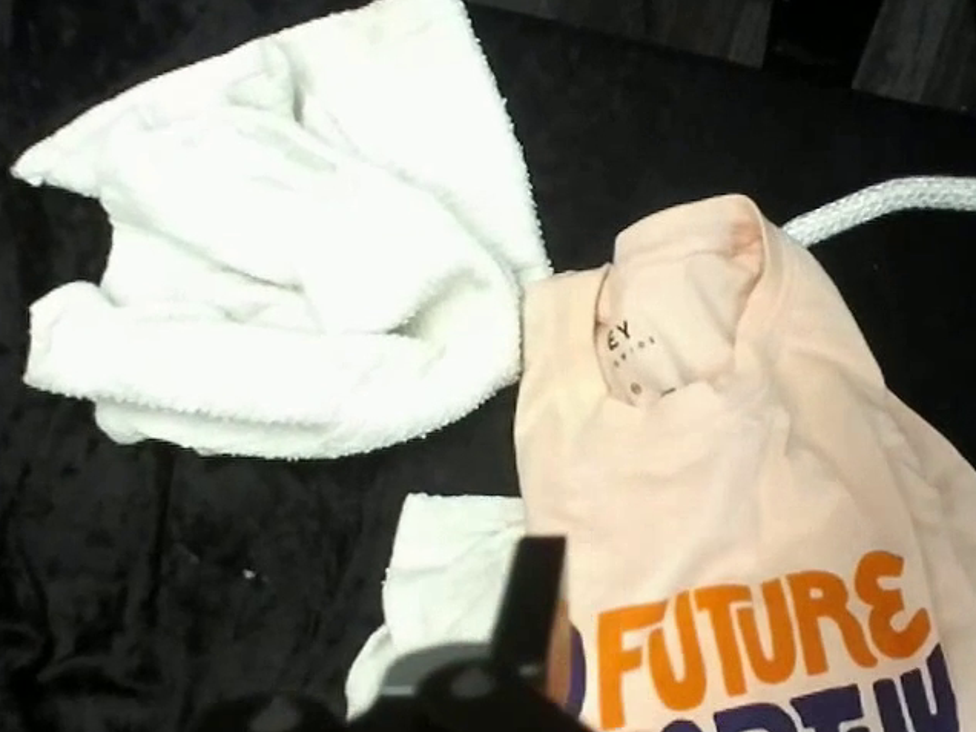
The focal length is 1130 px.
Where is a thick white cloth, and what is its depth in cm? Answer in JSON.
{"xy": [295, 326], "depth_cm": 48.6}
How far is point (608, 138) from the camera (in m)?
0.515
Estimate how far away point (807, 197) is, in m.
0.508
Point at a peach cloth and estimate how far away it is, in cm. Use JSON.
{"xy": [794, 548], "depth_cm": 42.6}
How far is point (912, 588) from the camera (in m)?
0.423
